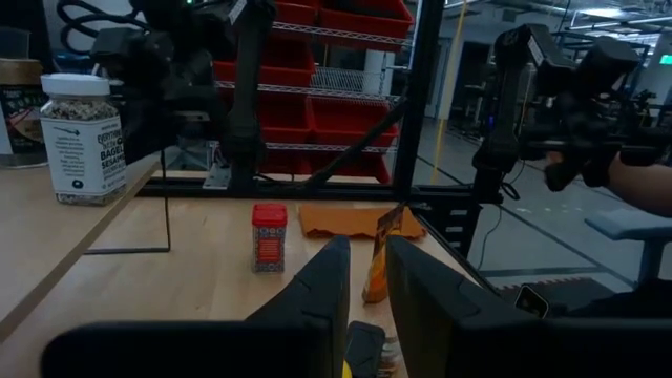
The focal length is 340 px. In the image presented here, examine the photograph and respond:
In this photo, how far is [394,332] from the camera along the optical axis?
0.312 metres

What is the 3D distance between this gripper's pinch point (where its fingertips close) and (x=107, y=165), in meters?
0.284

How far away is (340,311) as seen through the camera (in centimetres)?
7.1

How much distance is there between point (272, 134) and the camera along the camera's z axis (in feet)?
6.613

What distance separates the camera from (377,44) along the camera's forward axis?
2.071 m

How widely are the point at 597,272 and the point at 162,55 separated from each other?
2.699m

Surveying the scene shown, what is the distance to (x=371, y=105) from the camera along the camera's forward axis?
90.16 inches

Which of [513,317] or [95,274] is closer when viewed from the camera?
[513,317]

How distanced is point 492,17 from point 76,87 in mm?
5288

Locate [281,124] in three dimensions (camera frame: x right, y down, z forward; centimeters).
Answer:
(-35.4, -42.8, 213.7)

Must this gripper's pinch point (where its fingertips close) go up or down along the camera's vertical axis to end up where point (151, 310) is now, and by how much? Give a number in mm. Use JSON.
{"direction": "down", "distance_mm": 113}

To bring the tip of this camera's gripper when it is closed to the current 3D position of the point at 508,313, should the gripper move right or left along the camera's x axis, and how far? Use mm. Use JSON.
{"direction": "right", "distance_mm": 20}

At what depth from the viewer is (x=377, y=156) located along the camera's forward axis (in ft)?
7.388

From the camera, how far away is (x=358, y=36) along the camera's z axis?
1992 mm

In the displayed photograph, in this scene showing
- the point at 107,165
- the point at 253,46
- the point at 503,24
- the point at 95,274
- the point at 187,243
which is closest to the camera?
the point at 107,165

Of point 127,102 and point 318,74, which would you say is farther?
point 318,74

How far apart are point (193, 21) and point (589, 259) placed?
2.804 meters

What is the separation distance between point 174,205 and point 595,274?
253.7 centimetres

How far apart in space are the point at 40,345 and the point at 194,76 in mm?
323

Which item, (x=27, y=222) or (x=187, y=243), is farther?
(x=187, y=243)

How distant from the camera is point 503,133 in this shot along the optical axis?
740 millimetres

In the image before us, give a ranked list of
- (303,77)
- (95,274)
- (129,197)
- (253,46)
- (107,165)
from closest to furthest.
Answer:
1. (107,165)
2. (129,197)
3. (95,274)
4. (253,46)
5. (303,77)

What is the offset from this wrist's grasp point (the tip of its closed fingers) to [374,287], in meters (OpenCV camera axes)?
(0.034, 0.097, 0.308)

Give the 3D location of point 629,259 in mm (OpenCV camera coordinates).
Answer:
(2080, 481, 2401)

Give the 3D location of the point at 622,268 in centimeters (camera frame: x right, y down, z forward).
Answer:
(192.0, 51.2, 227.4)

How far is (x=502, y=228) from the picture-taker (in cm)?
270.0

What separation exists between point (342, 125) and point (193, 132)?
186.7 centimetres
